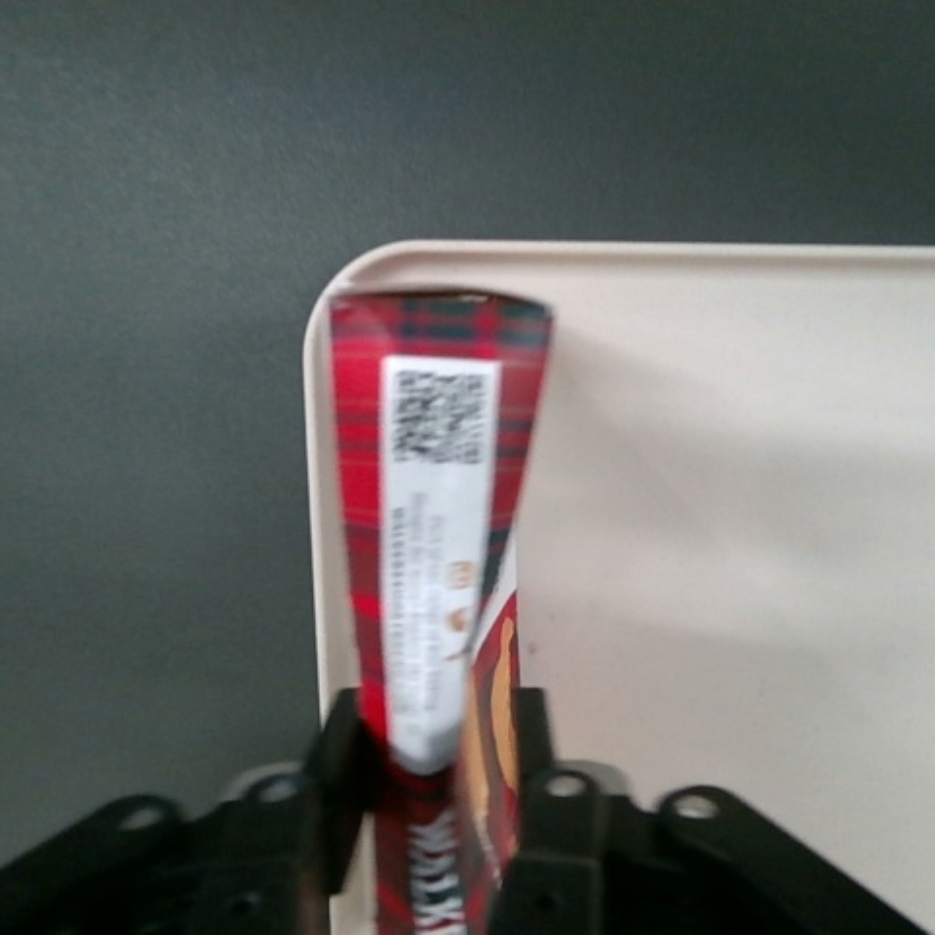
Viewed through the wrist-mounted camera, the red cookie box at (427, 507) is displaced vertically from the gripper's boresight by 5.1 centimetres up.
